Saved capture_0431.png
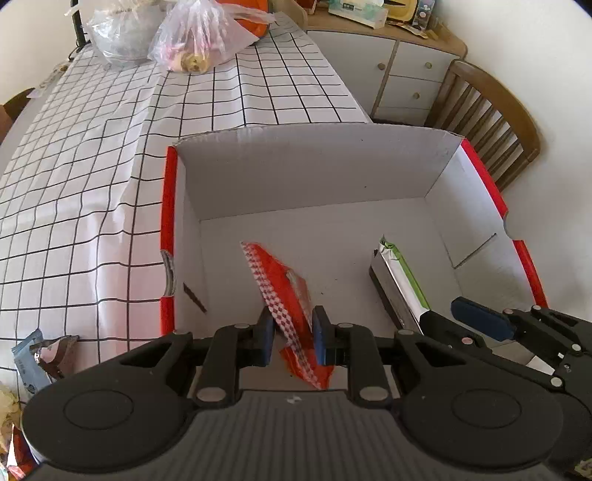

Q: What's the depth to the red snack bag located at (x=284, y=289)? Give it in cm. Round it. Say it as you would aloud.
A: Fifteen centimetres.
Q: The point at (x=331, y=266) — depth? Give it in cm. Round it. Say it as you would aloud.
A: Twenty-seven centimetres.
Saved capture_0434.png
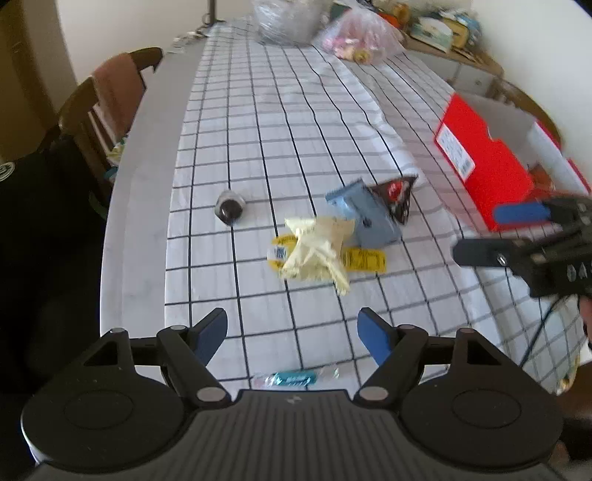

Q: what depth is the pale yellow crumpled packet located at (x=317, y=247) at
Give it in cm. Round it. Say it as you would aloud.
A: Twenty-three centimetres.
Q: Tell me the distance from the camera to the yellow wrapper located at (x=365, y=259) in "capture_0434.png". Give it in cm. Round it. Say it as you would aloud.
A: Twenty-eight centimetres.
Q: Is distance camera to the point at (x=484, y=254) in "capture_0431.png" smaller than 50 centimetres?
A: Yes.
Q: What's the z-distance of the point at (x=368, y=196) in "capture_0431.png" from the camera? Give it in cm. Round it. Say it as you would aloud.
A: Thirty centimetres.
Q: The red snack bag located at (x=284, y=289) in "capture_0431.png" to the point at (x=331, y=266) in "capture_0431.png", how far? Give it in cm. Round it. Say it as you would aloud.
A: Thirteen centimetres.
